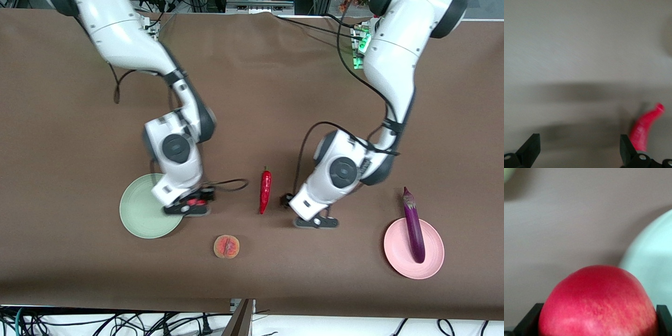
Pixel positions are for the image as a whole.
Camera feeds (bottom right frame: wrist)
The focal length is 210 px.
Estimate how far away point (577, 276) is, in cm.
13.1
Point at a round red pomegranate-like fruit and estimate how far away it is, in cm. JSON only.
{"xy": [599, 315], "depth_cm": 11.1}
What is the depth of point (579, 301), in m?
0.115
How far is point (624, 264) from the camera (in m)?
0.227
